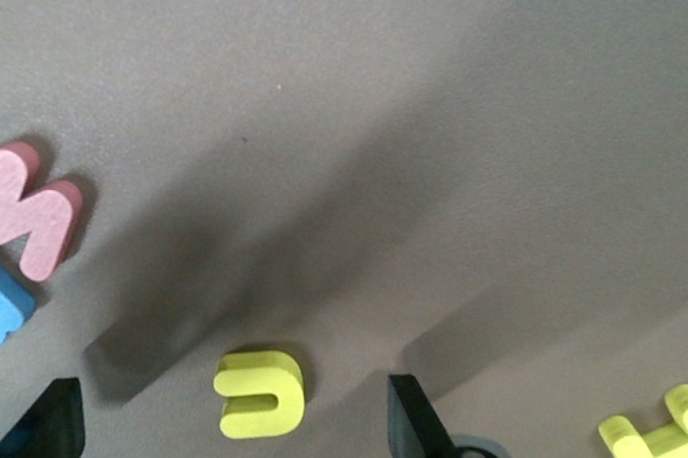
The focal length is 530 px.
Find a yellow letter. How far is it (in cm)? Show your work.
Position in the image: (260, 391)
Endpoints: (255, 351), (263, 437)
Size in the image = √((263 − 255)² + (437 − 351)²) = 86 px
Actual size ≈ 2.5 cm
Depth = focal length × actual size / size in the image = 530 × 2.5 / 86 = 15.4 cm
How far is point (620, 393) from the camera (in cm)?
15.2
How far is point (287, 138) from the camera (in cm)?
13.0
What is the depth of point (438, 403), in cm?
15.4
